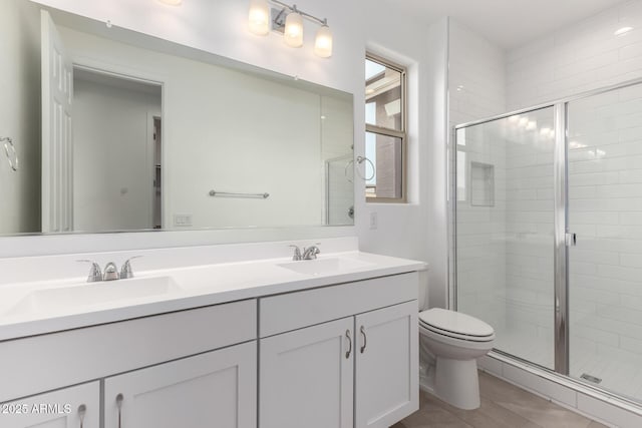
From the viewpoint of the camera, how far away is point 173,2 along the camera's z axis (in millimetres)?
1349

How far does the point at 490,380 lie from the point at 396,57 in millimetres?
2345

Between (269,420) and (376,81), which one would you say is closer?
(269,420)

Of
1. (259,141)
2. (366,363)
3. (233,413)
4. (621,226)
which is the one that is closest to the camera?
(233,413)

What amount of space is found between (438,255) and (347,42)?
5.39ft

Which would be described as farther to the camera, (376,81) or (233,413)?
(376,81)

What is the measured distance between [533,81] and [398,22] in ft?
4.55

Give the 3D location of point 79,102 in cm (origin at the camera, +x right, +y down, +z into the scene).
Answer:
(-94, -43, 121)

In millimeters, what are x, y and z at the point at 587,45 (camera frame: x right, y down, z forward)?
(2029, -1284, 2367)

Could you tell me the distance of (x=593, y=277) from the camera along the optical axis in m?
2.12

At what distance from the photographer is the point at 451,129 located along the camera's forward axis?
239cm

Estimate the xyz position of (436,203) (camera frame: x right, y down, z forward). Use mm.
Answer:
(903, -78, 2422)

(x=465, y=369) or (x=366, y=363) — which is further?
(x=465, y=369)

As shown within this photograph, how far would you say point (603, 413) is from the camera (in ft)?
5.37

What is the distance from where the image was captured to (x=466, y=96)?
8.23 feet

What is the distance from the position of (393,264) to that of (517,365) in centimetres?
131

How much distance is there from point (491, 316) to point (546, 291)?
1.42ft

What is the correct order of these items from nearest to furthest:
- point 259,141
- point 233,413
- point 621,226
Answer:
point 233,413 < point 259,141 < point 621,226

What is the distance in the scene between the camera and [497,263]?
2.47m

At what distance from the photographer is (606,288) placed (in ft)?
6.96

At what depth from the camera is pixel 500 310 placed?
2465 mm

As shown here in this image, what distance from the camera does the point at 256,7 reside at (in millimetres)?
1516

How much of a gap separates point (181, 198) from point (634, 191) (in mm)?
2630
